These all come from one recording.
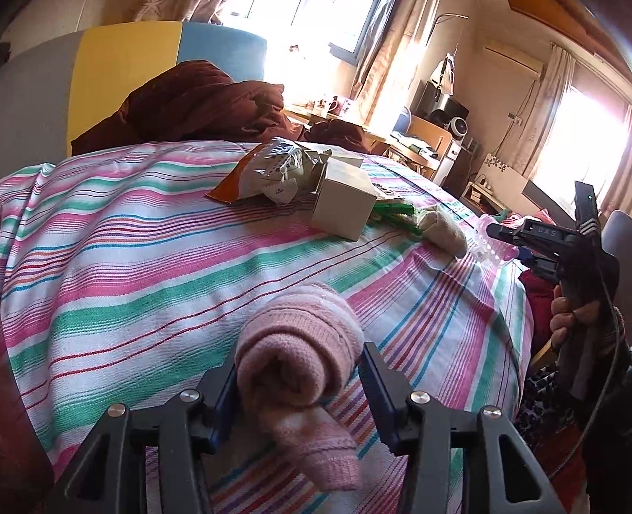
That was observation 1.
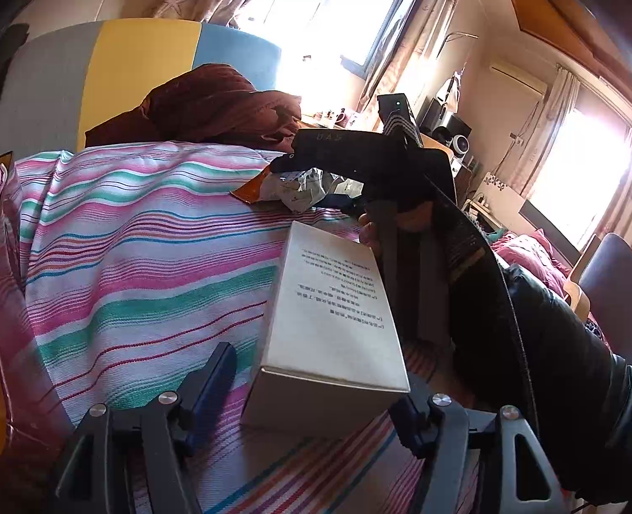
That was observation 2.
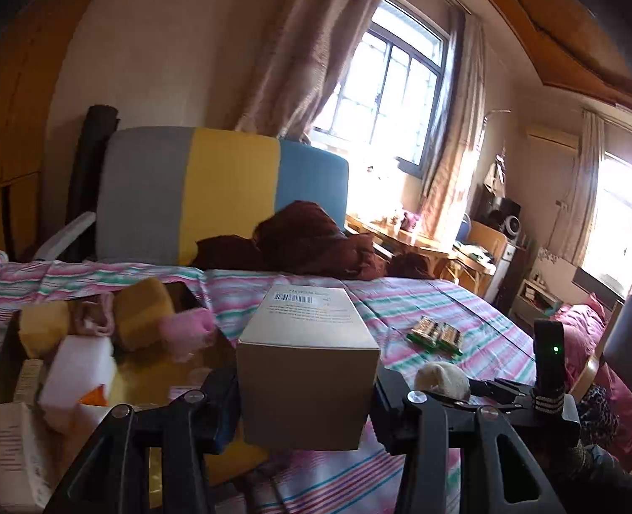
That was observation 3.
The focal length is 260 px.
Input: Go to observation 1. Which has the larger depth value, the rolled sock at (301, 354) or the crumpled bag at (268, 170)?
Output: The crumpled bag.
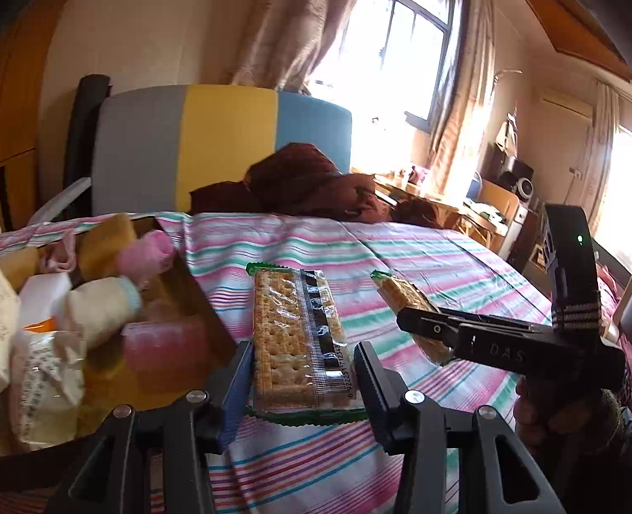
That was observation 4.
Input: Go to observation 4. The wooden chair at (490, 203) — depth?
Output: 188.5cm.
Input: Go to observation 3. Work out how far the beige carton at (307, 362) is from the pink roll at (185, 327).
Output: 20.1cm.
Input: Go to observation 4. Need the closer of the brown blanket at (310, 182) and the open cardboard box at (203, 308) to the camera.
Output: The open cardboard box.
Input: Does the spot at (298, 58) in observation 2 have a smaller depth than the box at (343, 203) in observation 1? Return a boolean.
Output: False
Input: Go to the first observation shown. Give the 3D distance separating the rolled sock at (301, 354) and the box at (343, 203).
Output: 16.9cm.
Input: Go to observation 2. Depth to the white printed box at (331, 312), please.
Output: 9.0cm.
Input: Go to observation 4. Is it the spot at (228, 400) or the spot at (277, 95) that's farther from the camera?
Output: The spot at (277, 95).
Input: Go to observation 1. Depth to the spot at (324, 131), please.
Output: 61.5cm.
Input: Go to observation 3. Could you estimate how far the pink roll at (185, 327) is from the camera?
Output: 23.1cm.
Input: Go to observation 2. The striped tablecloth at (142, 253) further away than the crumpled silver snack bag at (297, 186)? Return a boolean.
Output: False
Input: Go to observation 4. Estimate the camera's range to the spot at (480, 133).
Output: 143.1cm.
